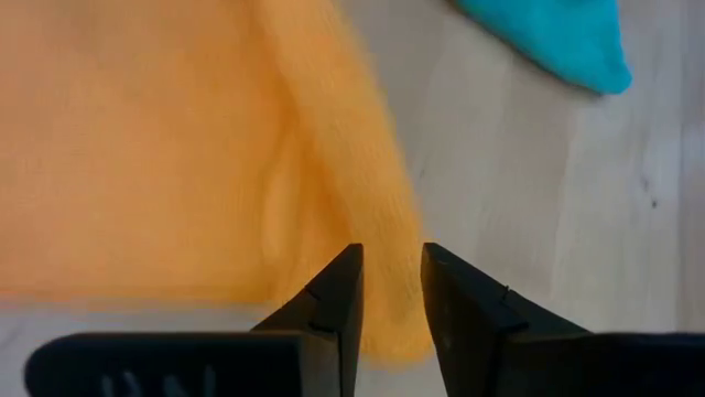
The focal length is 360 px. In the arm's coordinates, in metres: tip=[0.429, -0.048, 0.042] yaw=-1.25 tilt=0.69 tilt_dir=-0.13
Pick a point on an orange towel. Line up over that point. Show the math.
Orange towel: pixel (202, 167)
Spot straight below the gripper: (343, 273)
Gap right in the picture ~ -0.059 m
Gap up in the picture ~ 0.040 m
Picture right, in the arm's axes = (cos(yaw), sin(yaw)) = (cos(-1.25), sin(-1.25)) = (0.315, -0.949)
Picture up, in the arm's axes = (-sin(yaw), cos(yaw)) = (0.949, 0.315)
Move = gap right * picture right + gap up * picture up = -0.059 * (0.315, -0.949) + 0.040 * (0.949, 0.315) = (0.019, 0.069) m
Target = tip + move = (0.429, -0.048) + (0.019, 0.069) = (0.448, 0.021) m
Distance to move = sqrt(0.019**2 + 0.069**2) = 0.072 m
Lined up before the move (within 0.02 m)? 0.072 >= 0.02, so no
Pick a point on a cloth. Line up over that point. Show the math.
Cloth: pixel (564, 31)
Spot straight below the gripper: (343, 273)
Gap right in the picture ~ 0.122 m
Gap up in the picture ~ 0.136 m
Picture right, in the arm's axes = (cos(yaw), sin(yaw)) = (cos(-1.25), sin(-1.25)) = (0.315, -0.949)
Picture up, in the arm's axes = (-sin(yaw), cos(yaw)) = (0.949, 0.315)
Move = gap right * picture right + gap up * picture up = 0.122 * (0.315, -0.949) + 0.136 * (0.949, 0.315) = (0.167, -0.073) m
Target = tip + move = (0.429, -0.048) + (0.167, -0.073) = (0.596, -0.121) m
Distance to move = sqrt(0.167**2 + (-0.073)**2) = 0.182 m
Lined up before the move (within 0.02 m)? 0.182 >= 0.02, so no
